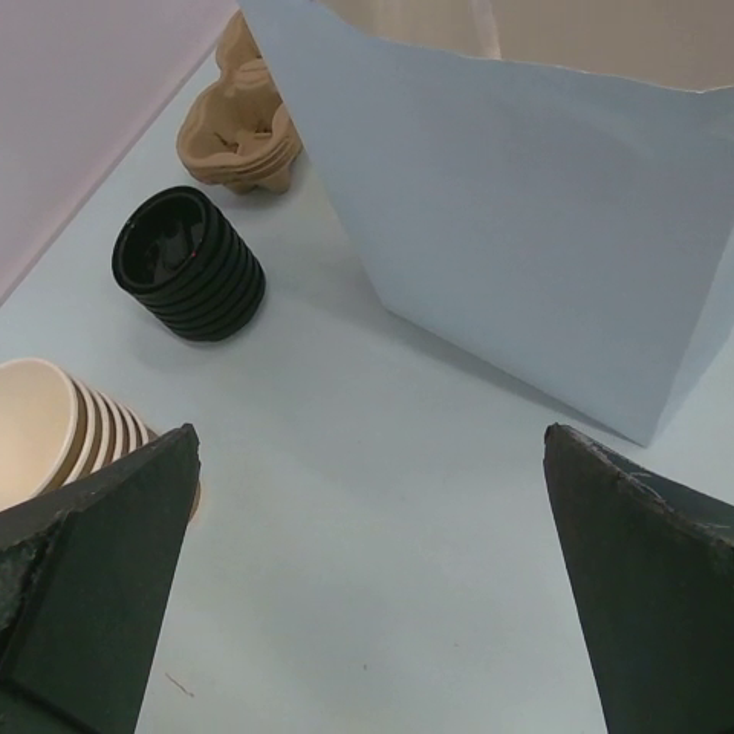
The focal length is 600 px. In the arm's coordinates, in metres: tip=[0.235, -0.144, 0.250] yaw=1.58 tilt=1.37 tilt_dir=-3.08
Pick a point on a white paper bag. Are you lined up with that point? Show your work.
White paper bag: pixel (558, 205)
Going straight down, the gripper lands at: (489, 579)
Error right in the image ~ 0.060 m
Error up in the image ~ 0.092 m
Image right, in the arm's axes = (cos(yaw), sin(yaw)) = (cos(1.58), sin(1.58)) = (-0.009, 1.000)
Image up, in the arm's axes = (-sin(yaw), cos(yaw)) = (-1.000, -0.009)
Move = error right * image right + error up * image up = 0.060 * (-0.009, 1.000) + 0.092 * (-1.000, -0.009) = (-0.093, 0.059) m
New position = tip + move = (0.235, -0.144) + (-0.093, 0.059) = (0.142, -0.085) m
Distance to move = sqrt((-0.093)**2 + 0.059**2) = 0.110 m
Lined up (within 0.02 m)? 0.110 >= 0.02, so no
